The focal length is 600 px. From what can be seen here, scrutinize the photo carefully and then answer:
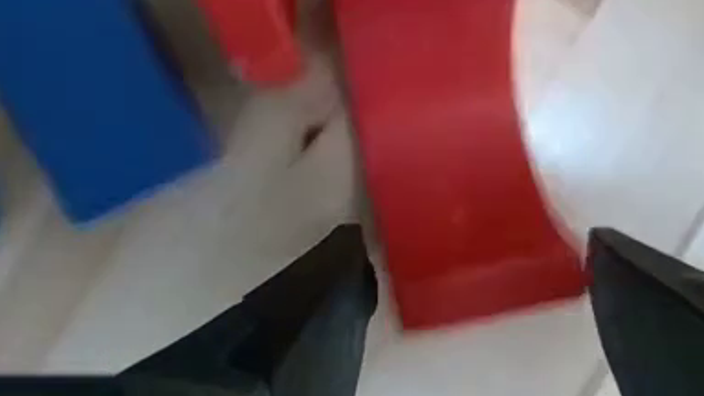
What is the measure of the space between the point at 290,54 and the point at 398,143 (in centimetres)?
2.8

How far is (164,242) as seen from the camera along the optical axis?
0.117 m

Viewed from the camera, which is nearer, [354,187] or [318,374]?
[318,374]

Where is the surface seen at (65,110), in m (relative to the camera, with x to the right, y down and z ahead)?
(-0.044, -0.014, 0.098)

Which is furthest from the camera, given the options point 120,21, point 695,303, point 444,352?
point 444,352

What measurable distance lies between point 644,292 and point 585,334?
43 mm

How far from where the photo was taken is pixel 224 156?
0.115 meters

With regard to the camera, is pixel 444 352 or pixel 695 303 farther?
pixel 444 352

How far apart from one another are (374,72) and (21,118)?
0.182 ft

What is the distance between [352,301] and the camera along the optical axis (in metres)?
0.090

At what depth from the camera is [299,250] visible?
117 mm

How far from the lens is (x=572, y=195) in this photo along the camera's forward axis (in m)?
0.116

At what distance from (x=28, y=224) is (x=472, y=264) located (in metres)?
0.080

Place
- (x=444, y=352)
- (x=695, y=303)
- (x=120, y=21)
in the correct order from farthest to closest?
(x=444, y=352) > (x=120, y=21) > (x=695, y=303)

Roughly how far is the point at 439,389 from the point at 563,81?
0.216ft

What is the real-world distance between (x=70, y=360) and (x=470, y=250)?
0.076 metres

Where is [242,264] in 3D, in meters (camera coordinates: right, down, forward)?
(-0.020, 0.012, 0.117)

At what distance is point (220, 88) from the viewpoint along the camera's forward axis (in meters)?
0.113

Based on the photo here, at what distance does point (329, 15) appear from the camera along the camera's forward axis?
0.112m

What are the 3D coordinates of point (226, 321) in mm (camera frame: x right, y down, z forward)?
(-14, 14, 73)

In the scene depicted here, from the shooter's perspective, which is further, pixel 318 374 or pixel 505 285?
pixel 505 285

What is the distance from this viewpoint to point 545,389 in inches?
4.73

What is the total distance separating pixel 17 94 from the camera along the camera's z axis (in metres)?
0.098
